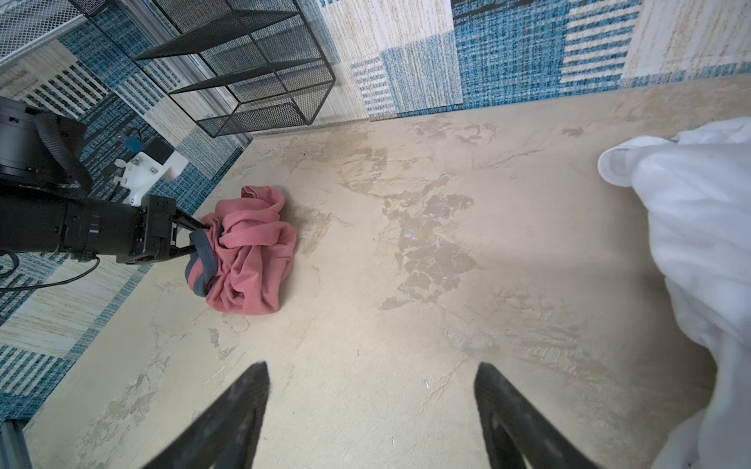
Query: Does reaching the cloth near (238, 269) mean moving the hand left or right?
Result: left
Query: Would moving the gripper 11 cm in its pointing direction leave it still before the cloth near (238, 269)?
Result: yes
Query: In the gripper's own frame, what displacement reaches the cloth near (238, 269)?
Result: left 17.0 cm / down 11.0 cm / forward 22.8 cm
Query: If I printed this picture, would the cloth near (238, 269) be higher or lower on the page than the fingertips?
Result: higher
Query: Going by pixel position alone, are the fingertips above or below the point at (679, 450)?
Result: above
